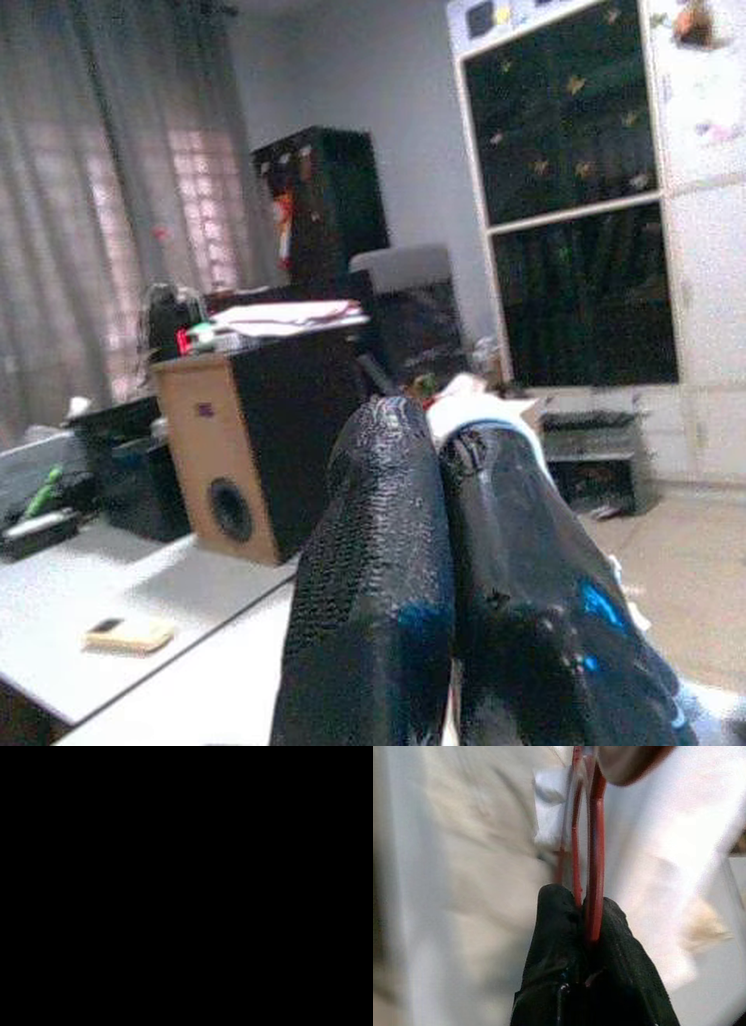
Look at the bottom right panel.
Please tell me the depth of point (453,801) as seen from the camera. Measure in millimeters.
233 millimeters.
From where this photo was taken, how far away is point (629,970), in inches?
2.3 inches.
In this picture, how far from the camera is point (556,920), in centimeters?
6.8 centimeters.
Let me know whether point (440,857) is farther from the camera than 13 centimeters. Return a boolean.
True
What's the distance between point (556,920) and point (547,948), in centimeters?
0.9 centimeters.
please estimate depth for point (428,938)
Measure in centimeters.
19.3 centimeters.
